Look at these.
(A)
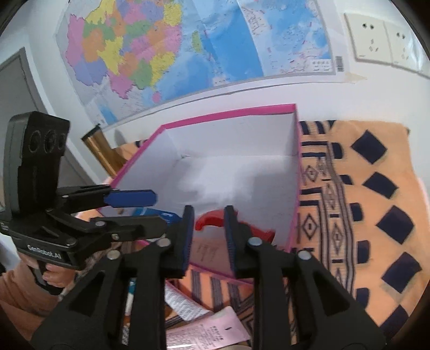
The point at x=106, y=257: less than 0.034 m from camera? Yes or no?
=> no
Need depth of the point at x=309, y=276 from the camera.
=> about 0.048 m
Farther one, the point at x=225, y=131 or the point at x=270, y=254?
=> the point at x=225, y=131
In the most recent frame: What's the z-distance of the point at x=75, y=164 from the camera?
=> about 1.115 m
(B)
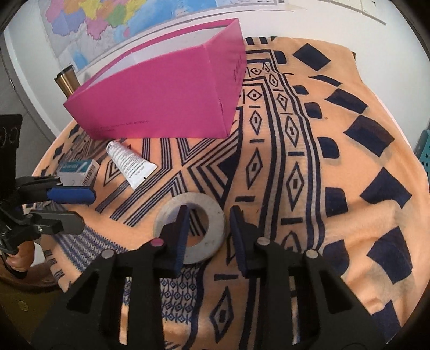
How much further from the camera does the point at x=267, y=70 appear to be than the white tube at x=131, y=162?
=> about 0.095 m
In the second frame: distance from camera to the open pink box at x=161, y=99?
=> about 0.158 m
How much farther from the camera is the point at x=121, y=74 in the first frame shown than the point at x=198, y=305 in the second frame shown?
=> 0.289 m
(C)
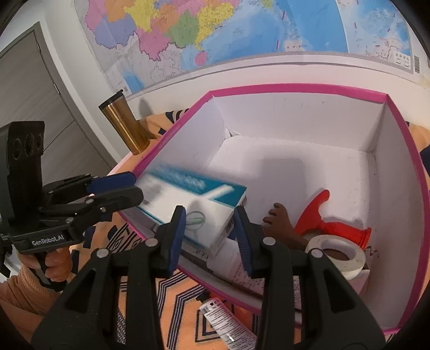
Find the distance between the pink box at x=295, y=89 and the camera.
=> about 0.185 m
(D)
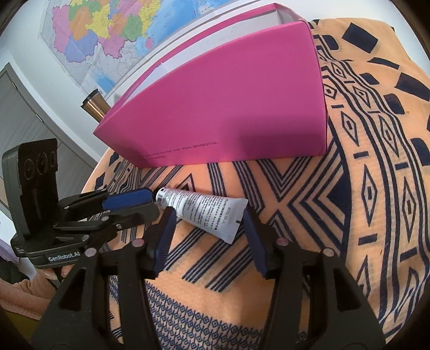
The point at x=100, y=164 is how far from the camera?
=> about 0.466 m
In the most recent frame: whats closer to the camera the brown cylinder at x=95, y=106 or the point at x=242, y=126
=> the point at x=242, y=126
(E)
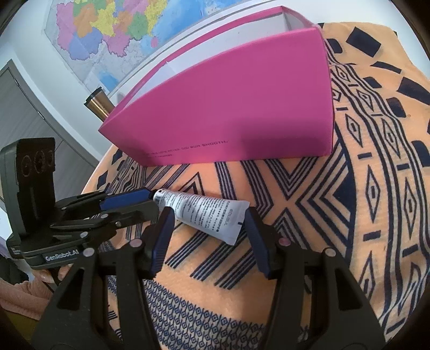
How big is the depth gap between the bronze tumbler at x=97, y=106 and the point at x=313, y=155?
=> about 0.311 m
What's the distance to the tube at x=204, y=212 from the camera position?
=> about 0.130 m
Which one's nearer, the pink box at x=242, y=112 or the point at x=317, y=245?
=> the point at x=317, y=245
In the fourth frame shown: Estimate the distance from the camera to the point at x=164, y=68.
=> about 0.336 m
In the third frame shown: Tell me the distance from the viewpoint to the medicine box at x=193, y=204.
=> about 0.136 m
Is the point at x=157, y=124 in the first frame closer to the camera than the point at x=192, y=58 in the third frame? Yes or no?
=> no
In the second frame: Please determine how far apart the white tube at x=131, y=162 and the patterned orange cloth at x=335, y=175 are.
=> about 0.217 m
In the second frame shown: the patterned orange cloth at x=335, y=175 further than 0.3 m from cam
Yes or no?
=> no
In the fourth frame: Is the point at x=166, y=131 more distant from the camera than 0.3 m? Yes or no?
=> no
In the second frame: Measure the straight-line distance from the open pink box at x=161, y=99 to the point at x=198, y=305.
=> about 0.187 m
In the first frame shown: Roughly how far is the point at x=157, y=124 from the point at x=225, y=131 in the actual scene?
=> about 0.247 m
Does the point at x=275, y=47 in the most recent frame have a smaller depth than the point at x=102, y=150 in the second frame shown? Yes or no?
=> yes
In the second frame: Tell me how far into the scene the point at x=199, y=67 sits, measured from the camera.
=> about 0.118 m
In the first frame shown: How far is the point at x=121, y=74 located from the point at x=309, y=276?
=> about 0.546 m
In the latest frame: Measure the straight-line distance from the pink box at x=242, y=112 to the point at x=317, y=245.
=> about 0.109 m
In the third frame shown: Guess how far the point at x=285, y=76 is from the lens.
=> about 0.226 m
